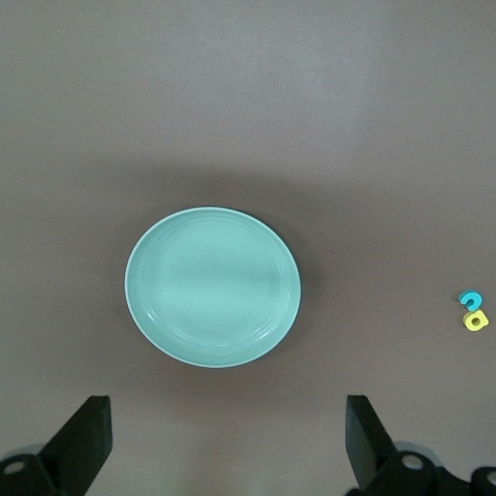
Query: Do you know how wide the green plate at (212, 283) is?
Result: I'd put it at 19.5 centimetres.
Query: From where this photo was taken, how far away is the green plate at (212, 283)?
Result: Roughly 46.9 centimetres.
